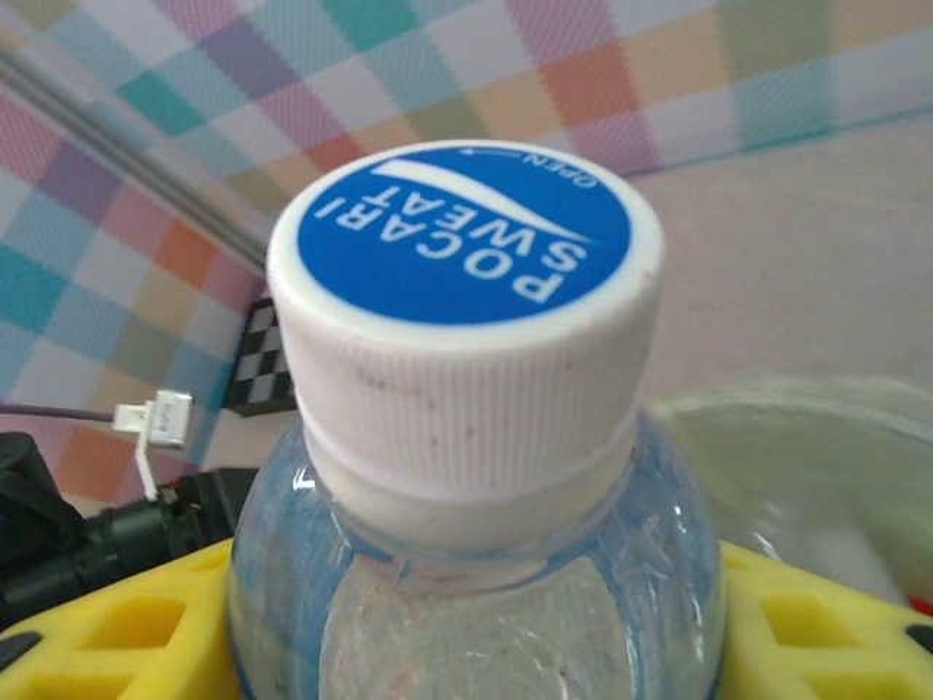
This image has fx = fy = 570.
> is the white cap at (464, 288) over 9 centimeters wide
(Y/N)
N
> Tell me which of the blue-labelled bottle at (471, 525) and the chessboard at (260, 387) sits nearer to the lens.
the blue-labelled bottle
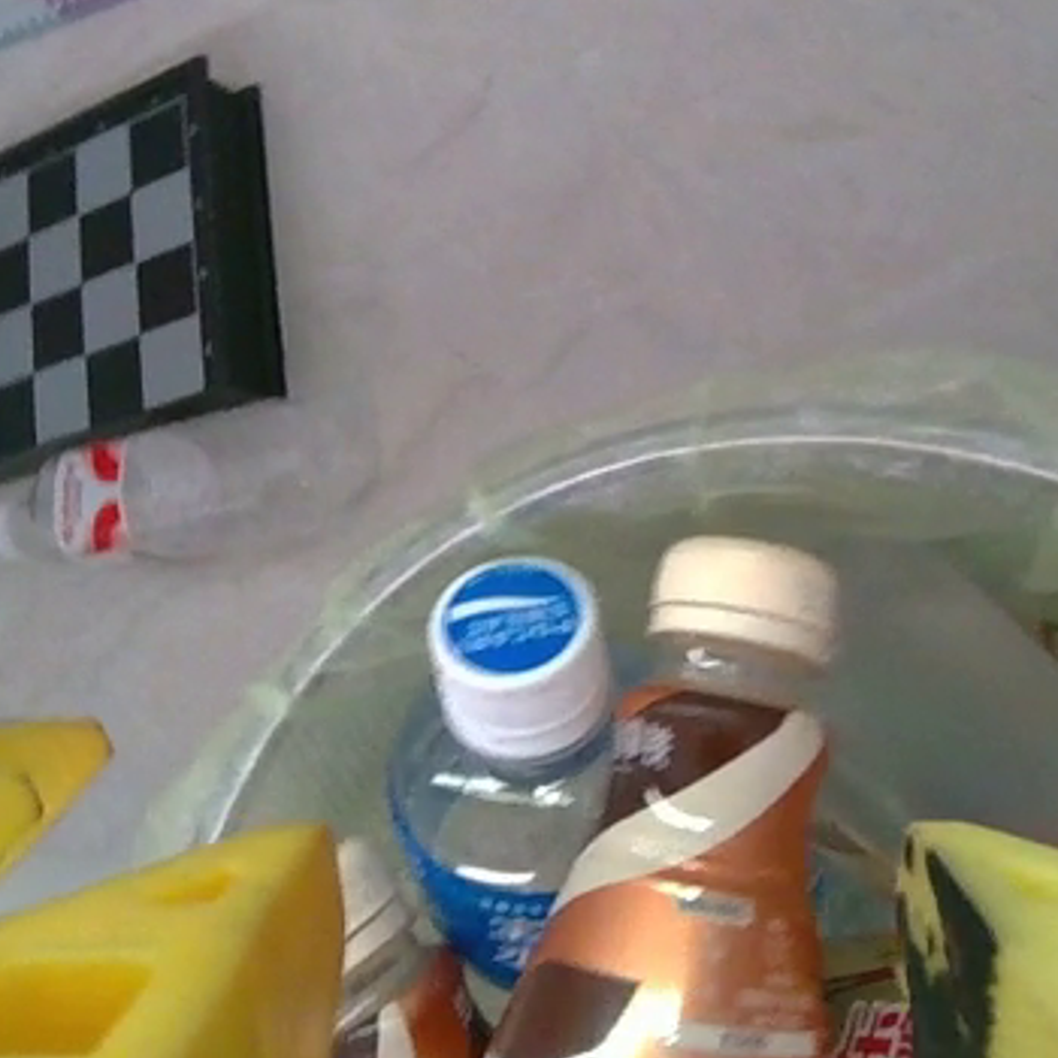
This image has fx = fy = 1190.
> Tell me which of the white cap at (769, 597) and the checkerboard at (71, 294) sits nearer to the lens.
the white cap
